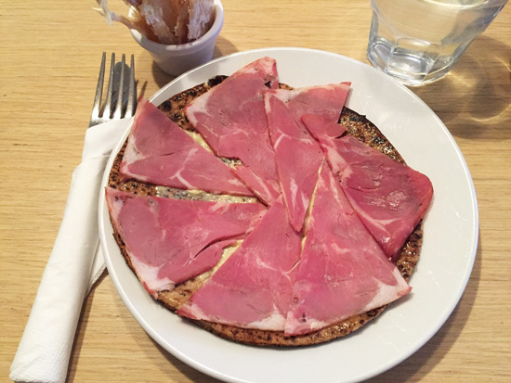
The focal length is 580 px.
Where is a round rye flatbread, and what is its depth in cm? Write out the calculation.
Position in the image: (192, 285)
Endpoints: (120, 151), (385, 307)
Apparent size = sqrt((385 - 120)**2 + (307 - 151)**2) = 308 px
Physical size ~ 16.8 cm
Depth = focal length * physical size / apparent size = 580 * 16.8 / 308 = 31.6 cm
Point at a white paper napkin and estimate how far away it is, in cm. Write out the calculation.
Position in the image: (69, 267)
Endpoints: (35, 380), (110, 122)
Apparent size = sqrt((110 - 35)**2 + (380 - 122)**2) = 269 px
Physical size ~ 15.1 cm
Depth = focal length * physical size / apparent size = 580 * 15.1 / 269 = 32.6 cm
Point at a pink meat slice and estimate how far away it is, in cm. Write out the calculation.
Position in the image: (338, 264)
Endpoints: (325, 162), (336, 322)
Apparent size = sqrt((336 - 325)**2 + (322 - 162)**2) = 160 px
Physical size ~ 8.5 cm
Depth = focal length * physical size / apparent size = 580 * 8.5 / 160 = 30.8 cm
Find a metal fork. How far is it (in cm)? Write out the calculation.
Position in the image: (115, 92)
Endpoints: (105, 121), (124, 55)
Apparent size = sqrt((124 - 105)**2 + (121 - 55)**2) = 69 px
Physical size ~ 4.7 cm
Depth = focal length * physical size / apparent size = 580 * 4.7 / 69 = 39.5 cm
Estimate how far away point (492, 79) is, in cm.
40.5
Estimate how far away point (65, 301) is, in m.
0.317
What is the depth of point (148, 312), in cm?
30.6
